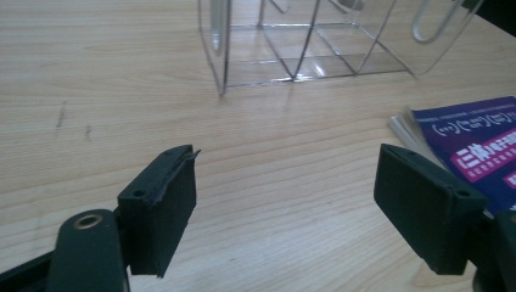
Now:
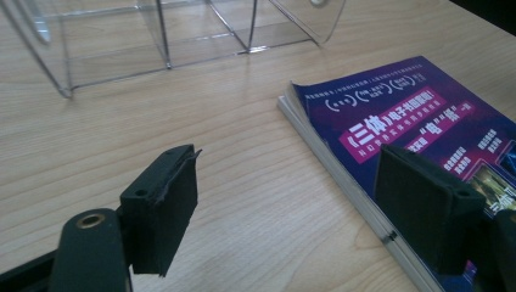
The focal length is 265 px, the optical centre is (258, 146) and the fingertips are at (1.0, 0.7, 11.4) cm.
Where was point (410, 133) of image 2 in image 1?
[511, 163]
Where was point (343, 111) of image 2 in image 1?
[449, 136]
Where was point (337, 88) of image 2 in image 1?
[440, 116]
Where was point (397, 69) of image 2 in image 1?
[492, 106]
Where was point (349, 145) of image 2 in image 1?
[459, 166]
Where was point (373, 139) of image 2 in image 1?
[478, 164]
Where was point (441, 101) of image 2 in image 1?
out of view
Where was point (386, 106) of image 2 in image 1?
[487, 137]
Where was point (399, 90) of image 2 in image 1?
[497, 125]
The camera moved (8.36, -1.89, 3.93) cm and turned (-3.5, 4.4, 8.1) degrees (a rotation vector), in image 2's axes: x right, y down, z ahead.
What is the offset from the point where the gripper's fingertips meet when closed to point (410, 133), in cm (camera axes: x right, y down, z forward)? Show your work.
Match in image 1: (511, 163)
Lens distortion: small
Corrected for the turn = (511, 163) rotated by (3.5, -4.4, -8.1) degrees = (474, 114)
Parallax in x = 474 - 410 = 64 px
Pixels from centre = 474 - 258 = 216 px
Depth = (focal length * move right - pixels from centre * move ahead) / parallax = (265 * 8.36 - 216 * 3.93) / 64 = (2215.4 - 848.88) / 64 = 1366.52 / 64 = 21.4 cm
Right of the camera = (x - centre x) * depth / focal length = (410 - 258) * 21.4 / 265 = 12.3 cm
Down from the camera = (y - centre y) * depth / focal length = (133 - 146) * 21.4 / 265 = -1.0 cm
From the fingertips = (right, down, depth) - fingertips = (12.3, -1.0, 21.4) - (1.0, 0.7, 11.4) = (11.3, -1.7, 10.0) cm
Between the fingers? no
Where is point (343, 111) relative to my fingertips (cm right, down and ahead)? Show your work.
Match in image 1: (449, 136)
Lens distortion: small
Corrected for the turn = (449, 136) rotated by (3.5, -4.4, -8.1) degrees = (417, 96)
Parallax in x = 417 - 343 = 74 px
Pixels from centre = 417 - 258 = 159 px
Depth = (focal length * move right - pixels from centre * move ahead) / parallax = (265 * 8.36 - 159 * 3.93) / 74 = (2215.4 - 624.87) / 74 = 1590.53 / 74 = 21.5 cm
Right of the camera = (x - centre x) * depth / focal length = (343 - 258) * 21.5 / 265 = 6.9 cm
Down from the camera = (y - centre y) * depth / focal length = (111 - 146) * 21.5 / 265 = -2.8 cm
From the fingertips = (right, down, depth) - fingertips = (6.9, -2.8, 21.5) - (1.0, 0.7, 11.4) = (5.9, -3.5, 10.1) cm
Between the fingers? no
